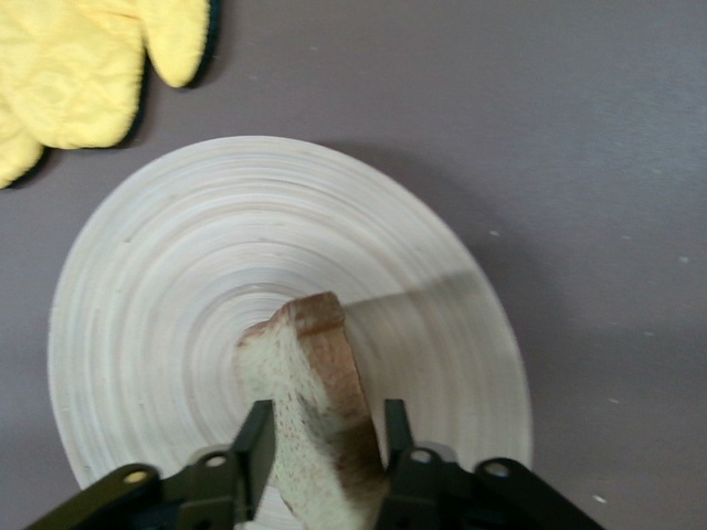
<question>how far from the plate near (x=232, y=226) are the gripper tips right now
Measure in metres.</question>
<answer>I estimate 0.14 m.</answer>
